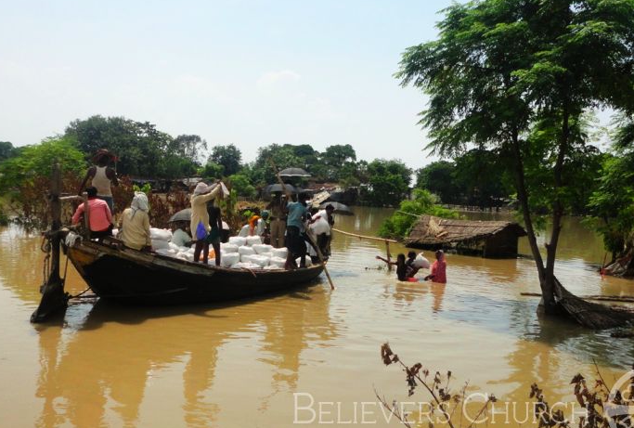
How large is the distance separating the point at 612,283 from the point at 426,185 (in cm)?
3912

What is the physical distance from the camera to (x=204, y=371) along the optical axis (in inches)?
233

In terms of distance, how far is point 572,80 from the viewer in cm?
860

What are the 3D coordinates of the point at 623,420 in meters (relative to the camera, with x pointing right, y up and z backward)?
(1.76, -1.19, -3.26)

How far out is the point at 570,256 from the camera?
20769 millimetres

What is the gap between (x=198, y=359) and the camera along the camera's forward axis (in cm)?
631

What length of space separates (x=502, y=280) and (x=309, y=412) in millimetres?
10579

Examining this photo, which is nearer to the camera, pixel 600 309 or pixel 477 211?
pixel 600 309

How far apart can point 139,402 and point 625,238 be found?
625 inches

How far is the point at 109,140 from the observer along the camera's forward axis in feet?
173

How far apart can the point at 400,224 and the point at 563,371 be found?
1599 cm

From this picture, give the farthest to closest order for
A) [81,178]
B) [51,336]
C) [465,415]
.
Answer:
1. [81,178]
2. [51,336]
3. [465,415]

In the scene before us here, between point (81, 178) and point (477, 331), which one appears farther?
point (81, 178)

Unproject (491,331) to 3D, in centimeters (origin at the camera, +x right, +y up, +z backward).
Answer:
(260, -176, -847)

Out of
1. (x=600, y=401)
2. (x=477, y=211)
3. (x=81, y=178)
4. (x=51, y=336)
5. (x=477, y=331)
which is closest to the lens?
(x=600, y=401)

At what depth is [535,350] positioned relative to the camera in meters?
7.56

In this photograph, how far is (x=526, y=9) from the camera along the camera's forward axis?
30.8ft

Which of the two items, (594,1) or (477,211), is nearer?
(594,1)

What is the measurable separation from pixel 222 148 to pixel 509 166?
189 ft

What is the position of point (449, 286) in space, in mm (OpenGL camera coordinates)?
(2999, -1636, -12861)

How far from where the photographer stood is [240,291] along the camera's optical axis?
372 inches

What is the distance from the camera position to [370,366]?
6.35 metres

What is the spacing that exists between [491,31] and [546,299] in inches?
180
